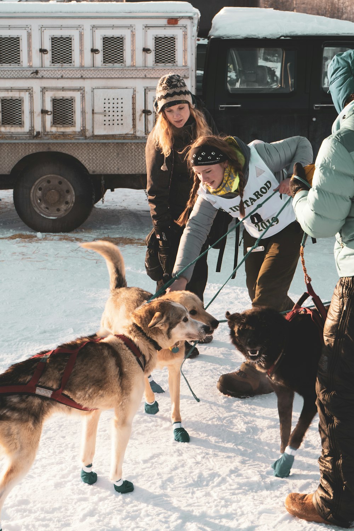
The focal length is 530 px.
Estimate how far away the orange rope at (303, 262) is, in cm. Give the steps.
Edge pixels: (301, 245), (308, 283)
Actual size ≈ 17.6 cm
Size in the image = sqrt((308 - 301)^2 + (283 - 245)^2) = 39 px
Depth = focal length * actual size / size in the image = 530 * 17.6 / 39 = 239.2 cm
